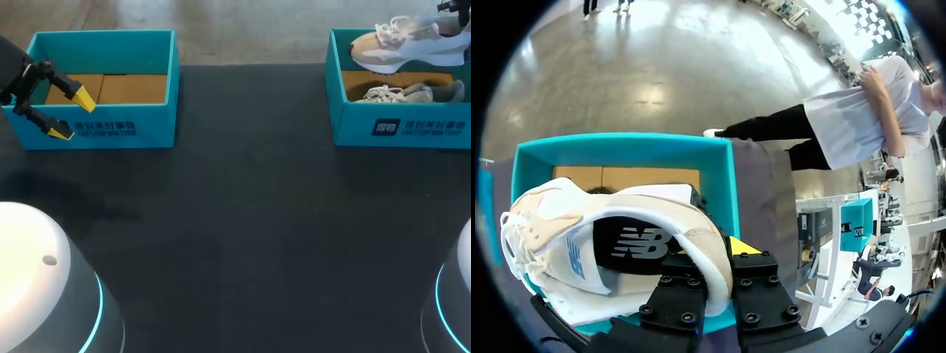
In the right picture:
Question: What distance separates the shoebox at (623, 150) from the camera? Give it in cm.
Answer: 19 cm.

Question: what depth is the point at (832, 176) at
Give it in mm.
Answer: 2126 mm.

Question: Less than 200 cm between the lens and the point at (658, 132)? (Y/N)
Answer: Y.

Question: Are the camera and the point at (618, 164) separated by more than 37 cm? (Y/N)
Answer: N.

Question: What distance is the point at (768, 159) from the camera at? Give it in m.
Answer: 0.43 m.

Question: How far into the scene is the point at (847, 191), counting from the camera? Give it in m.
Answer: 2.42 m.

